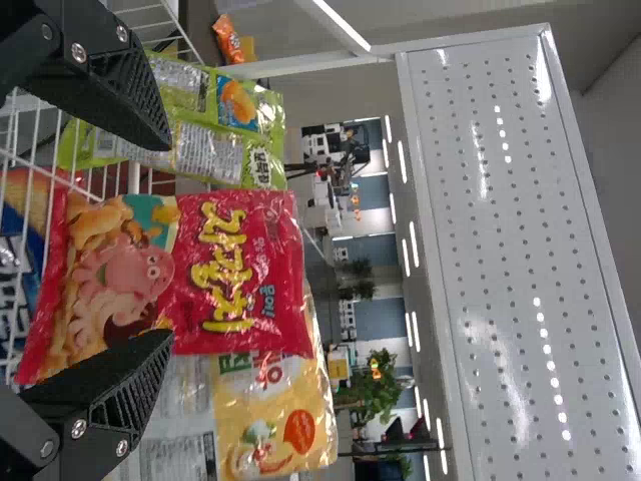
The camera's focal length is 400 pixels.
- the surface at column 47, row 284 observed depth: 33.3 cm.
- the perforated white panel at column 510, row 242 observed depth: 41.8 cm.
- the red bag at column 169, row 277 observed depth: 33.7 cm.
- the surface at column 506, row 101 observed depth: 45.6 cm.
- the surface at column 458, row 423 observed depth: 38.4 cm.
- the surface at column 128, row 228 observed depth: 34.8 cm.
